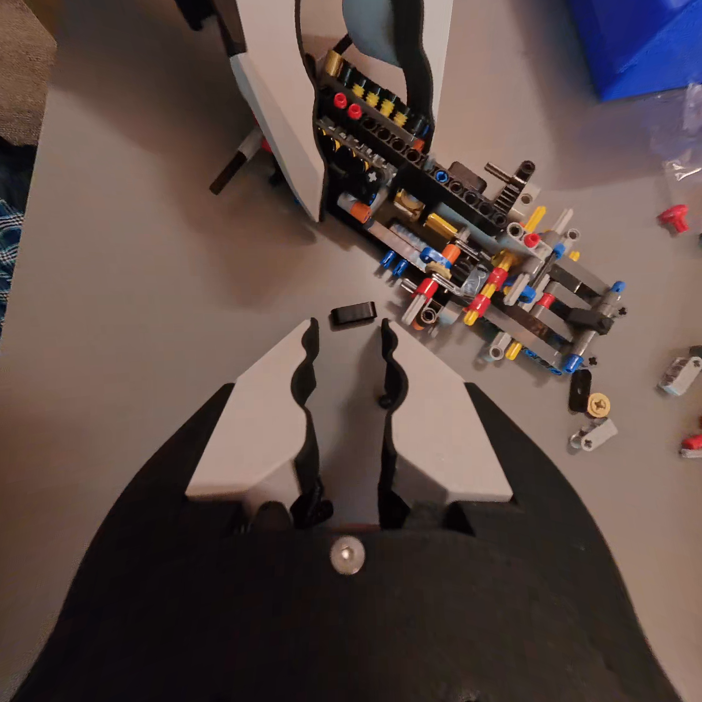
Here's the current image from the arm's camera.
What's the range from the camera to the point at (564, 419), in centimetres? Answer in JSON.
Answer:
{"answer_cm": 15.9}
Say which is more distant from the camera: the point at (186, 383) or the point at (105, 673). Answer in JSON.
Answer:
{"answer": "point at (186, 383)"}
What's the distance to the point at (255, 473) from the camera position, in centimetres? Answer in JSON.
Answer:
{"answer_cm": 6.6}
So how far away from us is the point at (374, 171) in this picture, in centimetres? Answer in JSON.
Answer:
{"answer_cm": 13.3}
Estimate depth: the point at (12, 463). (in centimetres) Answer in JSON.
Answer:
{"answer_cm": 14.0}
What's the straight distance from the point at (564, 419) over to the point at (255, 473), in centimetres? Answer in JSON.
Answer:
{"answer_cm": 16.6}
Give the depth of the point at (580, 100) relative to the camera. (in centimetres) Answer in JSON.
Answer:
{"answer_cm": 17.7}
